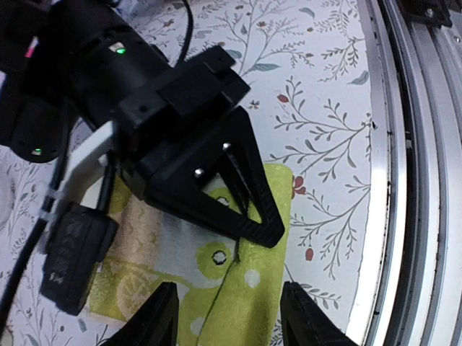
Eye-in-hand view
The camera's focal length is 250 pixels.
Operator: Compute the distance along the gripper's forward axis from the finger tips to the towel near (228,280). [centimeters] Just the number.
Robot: 3.0
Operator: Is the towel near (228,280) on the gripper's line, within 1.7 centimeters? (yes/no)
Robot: No
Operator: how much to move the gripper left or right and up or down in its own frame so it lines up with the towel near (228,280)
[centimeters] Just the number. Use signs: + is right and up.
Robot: [-0.1, -2.9]
